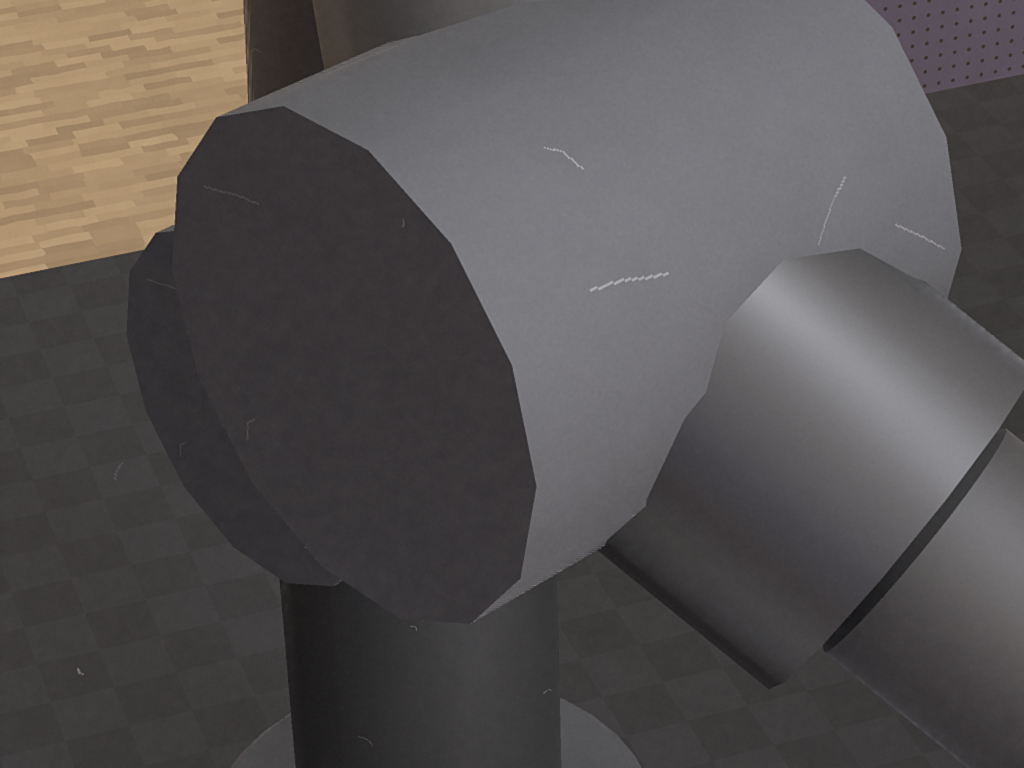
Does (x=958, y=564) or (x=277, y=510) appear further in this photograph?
(x=277, y=510)

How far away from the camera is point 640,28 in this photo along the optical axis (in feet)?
1.56

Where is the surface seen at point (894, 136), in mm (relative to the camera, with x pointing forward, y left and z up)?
(488, -61, 39)

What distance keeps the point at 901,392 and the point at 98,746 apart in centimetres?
44.4

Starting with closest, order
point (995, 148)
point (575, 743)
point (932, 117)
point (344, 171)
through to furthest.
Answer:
point (344, 171) → point (932, 117) → point (575, 743) → point (995, 148)

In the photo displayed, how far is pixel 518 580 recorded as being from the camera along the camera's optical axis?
18.21 inches

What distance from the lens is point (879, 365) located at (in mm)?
471

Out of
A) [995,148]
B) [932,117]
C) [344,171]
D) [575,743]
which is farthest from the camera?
[995,148]

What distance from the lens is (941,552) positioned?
18.73 inches

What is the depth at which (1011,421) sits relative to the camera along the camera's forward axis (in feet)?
3.24

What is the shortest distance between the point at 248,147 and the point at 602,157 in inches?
2.19

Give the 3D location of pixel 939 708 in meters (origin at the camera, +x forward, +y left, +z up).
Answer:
(0.484, -0.067, -0.051)

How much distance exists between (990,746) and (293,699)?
0.31 metres

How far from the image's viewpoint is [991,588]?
475 millimetres

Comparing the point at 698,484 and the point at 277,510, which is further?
the point at 277,510

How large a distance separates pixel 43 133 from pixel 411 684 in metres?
2.42

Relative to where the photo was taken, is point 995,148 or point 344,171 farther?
point 995,148

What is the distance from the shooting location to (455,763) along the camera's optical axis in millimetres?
739

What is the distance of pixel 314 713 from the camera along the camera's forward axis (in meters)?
0.75

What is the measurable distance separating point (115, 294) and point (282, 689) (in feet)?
0.75

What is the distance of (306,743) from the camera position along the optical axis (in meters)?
0.76

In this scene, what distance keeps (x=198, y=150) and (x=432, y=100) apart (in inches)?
1.76

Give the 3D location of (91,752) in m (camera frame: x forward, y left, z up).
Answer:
(0.864, 0.118, -0.104)
